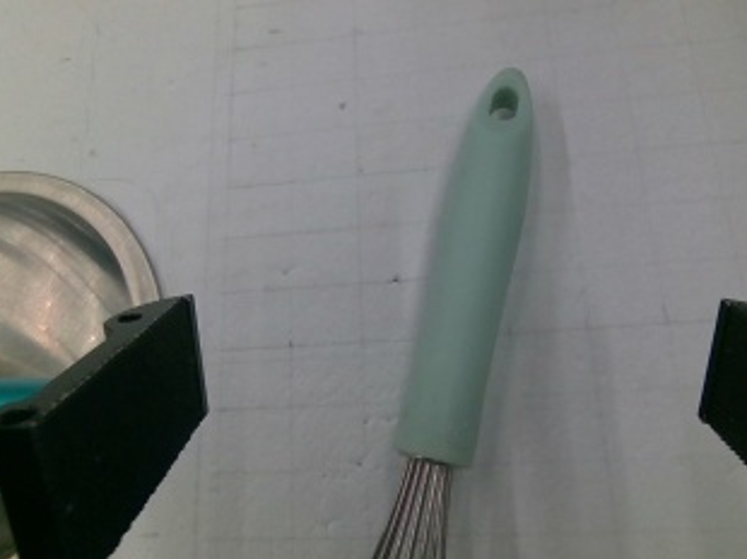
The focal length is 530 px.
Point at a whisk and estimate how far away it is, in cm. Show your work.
Pixel: (487, 189)
Opposite edges: (424, 319), (497, 334)
Size in pixels = sqrt((497 - 424)^2 + (334 - 319)^2) = 75 px
Actual size: about 2.1 cm
Depth = focal length * actual size / size in pixels = 530 * 2.1 / 75 = 14.8 cm
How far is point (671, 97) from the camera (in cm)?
17.7
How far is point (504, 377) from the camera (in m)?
0.162
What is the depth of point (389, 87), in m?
0.191
